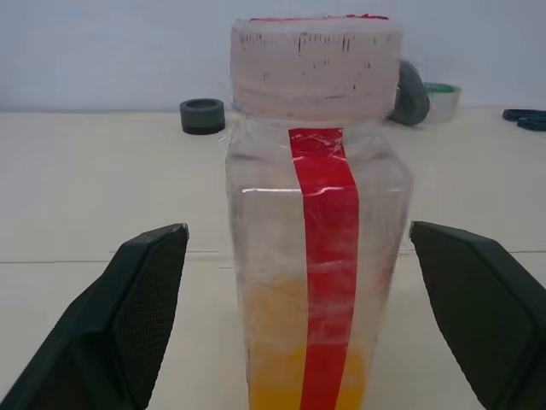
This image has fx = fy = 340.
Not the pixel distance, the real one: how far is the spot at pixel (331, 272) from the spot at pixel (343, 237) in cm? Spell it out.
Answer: One centimetre
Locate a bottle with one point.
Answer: (317, 221)
